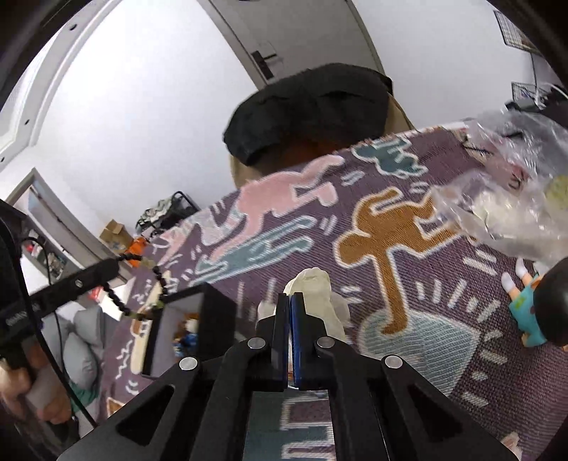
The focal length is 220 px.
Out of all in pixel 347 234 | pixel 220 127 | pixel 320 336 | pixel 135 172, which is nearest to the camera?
pixel 320 336

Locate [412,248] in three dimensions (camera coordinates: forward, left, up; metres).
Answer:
(0.207, -0.134, -0.005)

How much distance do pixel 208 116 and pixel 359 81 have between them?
129.7 cm

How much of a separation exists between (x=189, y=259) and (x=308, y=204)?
0.835 feet

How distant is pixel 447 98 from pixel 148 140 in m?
2.031

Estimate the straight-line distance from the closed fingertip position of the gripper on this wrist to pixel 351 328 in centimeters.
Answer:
9.4

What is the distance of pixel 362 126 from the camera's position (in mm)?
444

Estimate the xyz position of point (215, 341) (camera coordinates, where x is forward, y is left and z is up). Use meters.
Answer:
(0.205, 0.075, -0.102)

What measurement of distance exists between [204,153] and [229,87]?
1.875 ft

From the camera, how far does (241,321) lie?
25.2cm

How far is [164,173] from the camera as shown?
163.3 centimetres

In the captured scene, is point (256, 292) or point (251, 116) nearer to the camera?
point (256, 292)

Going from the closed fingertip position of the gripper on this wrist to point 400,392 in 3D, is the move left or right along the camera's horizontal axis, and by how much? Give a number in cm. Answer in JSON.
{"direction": "right", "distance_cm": 3.4}

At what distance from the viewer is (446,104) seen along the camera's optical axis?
66.1cm

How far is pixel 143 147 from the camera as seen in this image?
1.424m

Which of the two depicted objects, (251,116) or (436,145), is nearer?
(436,145)

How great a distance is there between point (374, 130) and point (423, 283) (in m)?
0.410

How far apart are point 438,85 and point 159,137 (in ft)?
6.219

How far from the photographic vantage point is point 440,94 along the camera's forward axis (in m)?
0.665

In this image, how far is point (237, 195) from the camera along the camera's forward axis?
41.7 centimetres

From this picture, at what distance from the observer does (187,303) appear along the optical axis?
0.860ft

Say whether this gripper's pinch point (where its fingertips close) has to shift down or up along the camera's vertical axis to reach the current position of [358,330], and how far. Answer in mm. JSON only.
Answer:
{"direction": "down", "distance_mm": 43}

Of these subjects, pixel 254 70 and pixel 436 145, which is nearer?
pixel 436 145

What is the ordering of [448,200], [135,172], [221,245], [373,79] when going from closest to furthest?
[448,200]
[221,245]
[373,79]
[135,172]

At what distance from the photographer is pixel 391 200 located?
10.32 inches

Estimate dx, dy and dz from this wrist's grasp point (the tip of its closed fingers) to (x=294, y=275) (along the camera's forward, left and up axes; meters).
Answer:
(0.133, -0.007, -0.001)

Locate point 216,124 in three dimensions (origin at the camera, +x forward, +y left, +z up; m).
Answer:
(1.390, 0.527, 0.887)
